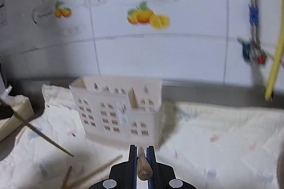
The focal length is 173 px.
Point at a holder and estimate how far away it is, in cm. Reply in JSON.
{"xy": [117, 109], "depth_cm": 32.7}
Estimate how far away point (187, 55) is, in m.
0.376
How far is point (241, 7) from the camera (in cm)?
27.7
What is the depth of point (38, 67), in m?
0.530
